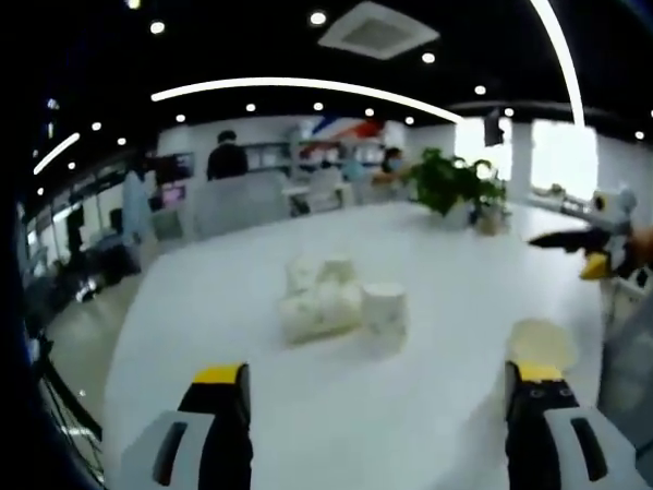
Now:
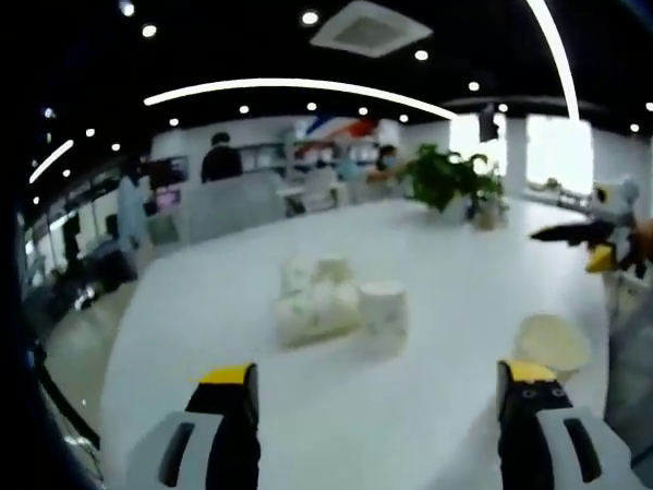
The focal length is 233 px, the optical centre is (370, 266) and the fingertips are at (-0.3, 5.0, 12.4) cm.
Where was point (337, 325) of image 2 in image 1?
[341, 324]
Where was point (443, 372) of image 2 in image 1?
[440, 372]
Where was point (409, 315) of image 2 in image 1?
[409, 317]
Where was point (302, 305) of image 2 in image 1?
[308, 303]
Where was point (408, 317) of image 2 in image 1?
[408, 318]
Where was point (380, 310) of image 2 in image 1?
[382, 311]
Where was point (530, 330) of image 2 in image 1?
[521, 334]
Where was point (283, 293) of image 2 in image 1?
[289, 291]
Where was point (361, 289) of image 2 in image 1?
[365, 290]
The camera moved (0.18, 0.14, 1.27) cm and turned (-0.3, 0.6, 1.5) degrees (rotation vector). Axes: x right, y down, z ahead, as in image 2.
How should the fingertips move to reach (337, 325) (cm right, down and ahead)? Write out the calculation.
Same point in image 1: (341, 324)
Lens distortion: small
Corrected for the turn = (341, 324) rotated by (0.3, -0.6, -1.5) degrees = (340, 324)
Disparity in x = 340 - 337 = 3 px, too small to triangulate
Depth ≈ 28.9 cm
Right of the camera ≈ -4.3 cm
Down from the camera ≈ 7.6 cm
From the fingertips = (right, down, depth) - fingertips = (-4.3, 7.6, 28.9) - (-0.3, 5.0, 12.4) = (-4.0, 2.6, 16.5) cm
If I closed now, would that point be between the fingertips? no
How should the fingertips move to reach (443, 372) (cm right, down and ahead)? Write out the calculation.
Same point in image 1: (440, 372)
Lens distortion: too large to triangulate
Depth ≈ 23.1 cm
Right of the camera ≈ 8.0 cm
Down from the camera ≈ 11.8 cm
From the fingertips = (right, down, depth) - fingertips = (8.0, 11.8, 23.1) - (-0.3, 5.0, 12.4) = (8.3, 6.8, 10.7) cm
If I closed now, would that point be between the fingertips? no
